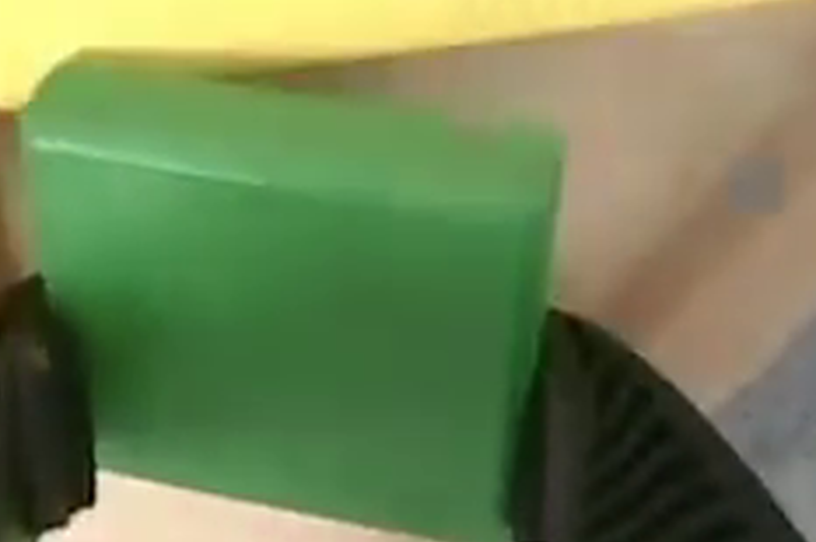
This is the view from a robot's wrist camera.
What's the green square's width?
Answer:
0.034 meters
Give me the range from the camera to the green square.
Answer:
0.104 meters
